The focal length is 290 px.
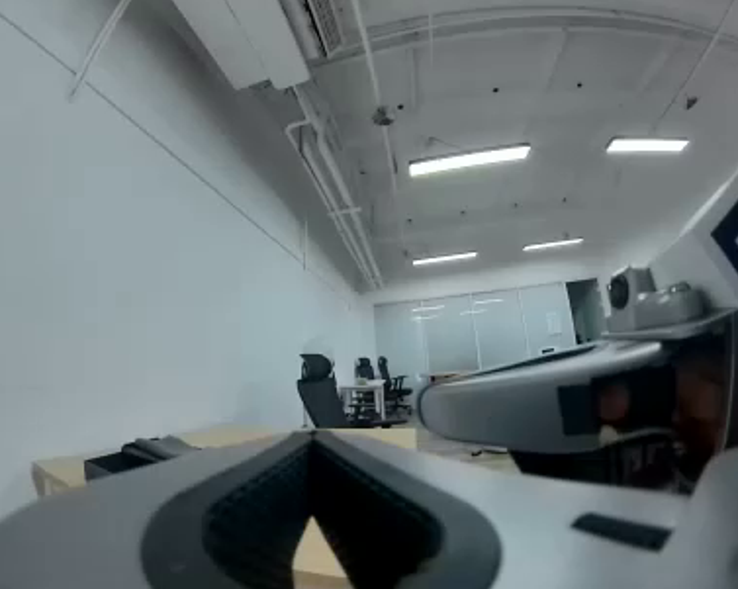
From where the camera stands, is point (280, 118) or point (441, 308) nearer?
point (280, 118)

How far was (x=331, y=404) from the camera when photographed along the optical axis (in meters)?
1.706

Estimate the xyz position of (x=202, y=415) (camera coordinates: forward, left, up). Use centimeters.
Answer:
(119.6, 76.7, -59.1)

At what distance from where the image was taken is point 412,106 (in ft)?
8.813

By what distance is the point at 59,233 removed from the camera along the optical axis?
23.29 inches

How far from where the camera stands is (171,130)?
111.1 centimetres

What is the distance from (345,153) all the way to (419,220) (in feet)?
8.424

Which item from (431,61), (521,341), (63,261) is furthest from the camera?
(521,341)

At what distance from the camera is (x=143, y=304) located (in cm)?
93.7

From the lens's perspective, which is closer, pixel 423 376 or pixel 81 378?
pixel 81 378

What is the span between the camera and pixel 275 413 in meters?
1.919

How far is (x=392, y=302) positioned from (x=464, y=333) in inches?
58.43

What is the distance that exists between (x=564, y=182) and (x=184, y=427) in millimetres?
5659

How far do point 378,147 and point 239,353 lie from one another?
2.784 m

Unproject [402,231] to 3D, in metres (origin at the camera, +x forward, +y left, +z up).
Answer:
(5.612, -0.647, 1.184)

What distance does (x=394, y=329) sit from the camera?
5.715 m

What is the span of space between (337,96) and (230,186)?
153.2 cm

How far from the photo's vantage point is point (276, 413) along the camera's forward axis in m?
1.953

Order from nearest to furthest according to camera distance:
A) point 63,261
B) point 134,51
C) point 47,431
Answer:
point 47,431 < point 63,261 < point 134,51

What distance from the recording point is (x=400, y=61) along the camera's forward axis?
2142 millimetres

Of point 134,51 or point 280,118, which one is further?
point 280,118

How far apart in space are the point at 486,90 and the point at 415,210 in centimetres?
241.1

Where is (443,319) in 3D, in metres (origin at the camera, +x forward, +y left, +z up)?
(5.648, -1.411, -0.479)
